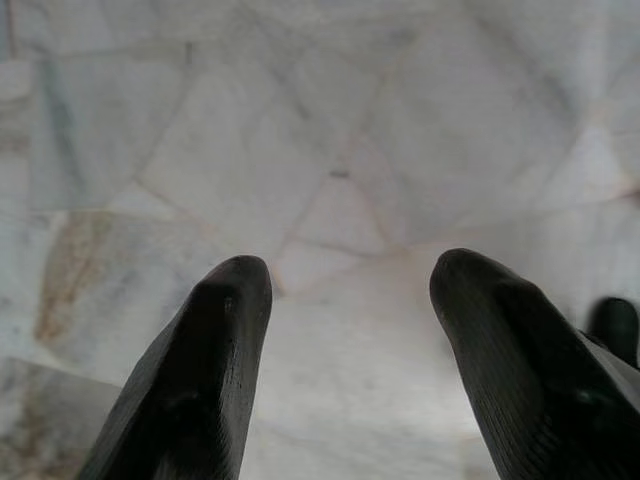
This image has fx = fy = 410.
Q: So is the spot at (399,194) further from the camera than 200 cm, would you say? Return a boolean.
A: false
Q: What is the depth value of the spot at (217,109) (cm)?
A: 79.4 cm
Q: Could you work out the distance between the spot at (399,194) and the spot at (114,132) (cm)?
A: 59.8 cm
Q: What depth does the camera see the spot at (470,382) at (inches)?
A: 3.3 in
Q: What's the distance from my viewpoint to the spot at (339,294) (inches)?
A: 26.8 in
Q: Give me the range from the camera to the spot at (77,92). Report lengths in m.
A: 0.852 m
